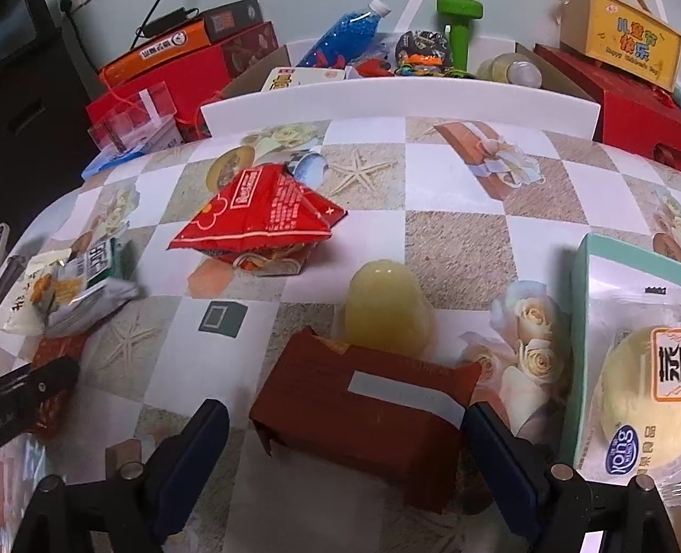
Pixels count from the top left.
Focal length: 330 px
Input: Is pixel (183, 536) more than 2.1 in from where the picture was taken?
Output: Yes
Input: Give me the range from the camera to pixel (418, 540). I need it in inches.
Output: 3.5 in
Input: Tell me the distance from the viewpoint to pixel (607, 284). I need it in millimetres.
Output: 136 mm
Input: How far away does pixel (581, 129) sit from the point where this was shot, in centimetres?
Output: 23.6 cm
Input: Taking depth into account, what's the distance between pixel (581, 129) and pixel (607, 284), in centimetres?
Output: 20.2 cm
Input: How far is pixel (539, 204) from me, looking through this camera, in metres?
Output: 0.180 m
